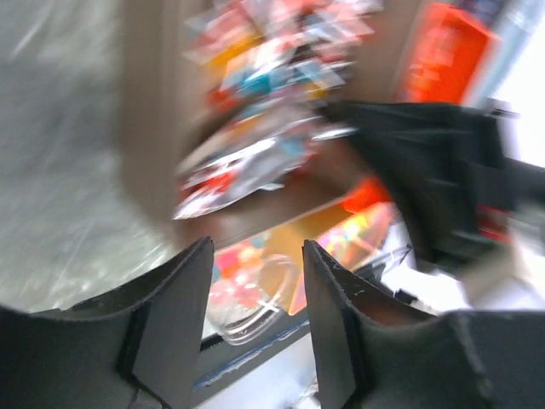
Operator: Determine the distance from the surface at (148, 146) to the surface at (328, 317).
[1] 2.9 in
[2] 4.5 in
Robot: [2]
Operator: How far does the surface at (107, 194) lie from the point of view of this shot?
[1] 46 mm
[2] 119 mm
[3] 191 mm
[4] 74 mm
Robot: [3]
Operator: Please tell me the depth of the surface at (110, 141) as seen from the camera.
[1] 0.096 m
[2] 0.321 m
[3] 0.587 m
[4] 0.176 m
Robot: [4]
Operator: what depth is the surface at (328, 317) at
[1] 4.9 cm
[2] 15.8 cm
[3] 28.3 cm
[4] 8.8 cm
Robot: [4]
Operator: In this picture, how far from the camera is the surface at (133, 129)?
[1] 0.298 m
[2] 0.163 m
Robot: [2]
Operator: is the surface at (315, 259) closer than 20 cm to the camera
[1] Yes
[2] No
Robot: [1]
